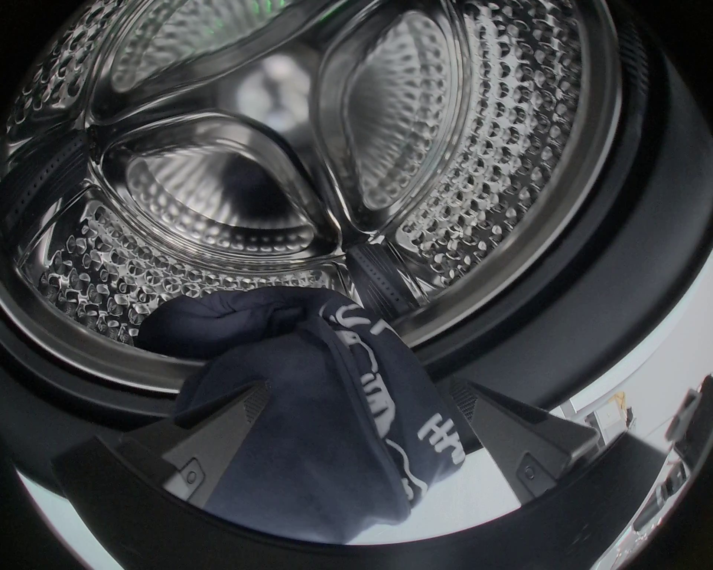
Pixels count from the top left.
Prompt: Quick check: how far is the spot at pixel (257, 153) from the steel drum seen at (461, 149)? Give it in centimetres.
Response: About 24.1 centimeters, straight-line.

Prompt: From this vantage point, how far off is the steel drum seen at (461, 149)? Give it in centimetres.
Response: Close to 18.9 centimeters.

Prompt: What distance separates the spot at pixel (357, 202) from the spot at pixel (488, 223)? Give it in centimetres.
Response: They're about 17.4 centimeters apart.

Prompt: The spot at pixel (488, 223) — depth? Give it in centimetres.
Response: Somewhere near 17.4 centimeters.

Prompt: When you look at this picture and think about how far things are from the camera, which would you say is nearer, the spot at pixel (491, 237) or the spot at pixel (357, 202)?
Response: The spot at pixel (491, 237).

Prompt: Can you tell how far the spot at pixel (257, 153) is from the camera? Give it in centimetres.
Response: Looks like 17.7 centimeters.

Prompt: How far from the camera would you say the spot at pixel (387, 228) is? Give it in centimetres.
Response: About 28.4 centimeters from the camera.

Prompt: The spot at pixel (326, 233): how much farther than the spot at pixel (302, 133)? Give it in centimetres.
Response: Looks like 11.3 centimeters.

